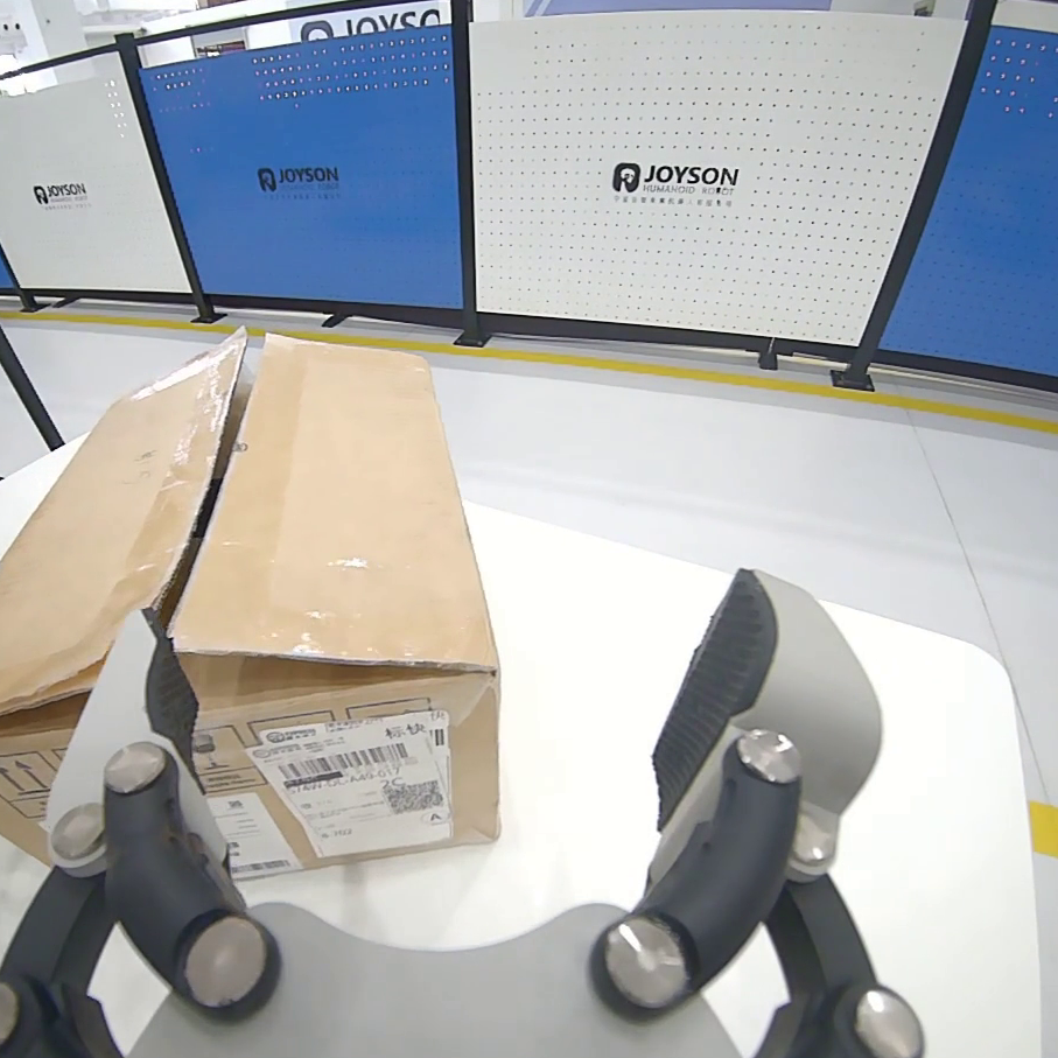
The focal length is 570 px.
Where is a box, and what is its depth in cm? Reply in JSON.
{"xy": [326, 713], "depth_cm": 21.9}
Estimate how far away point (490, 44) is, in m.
1.83
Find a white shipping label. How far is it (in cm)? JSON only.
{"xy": [368, 785], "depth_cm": 25.8}
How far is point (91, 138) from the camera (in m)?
2.46
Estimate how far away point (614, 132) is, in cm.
187.0
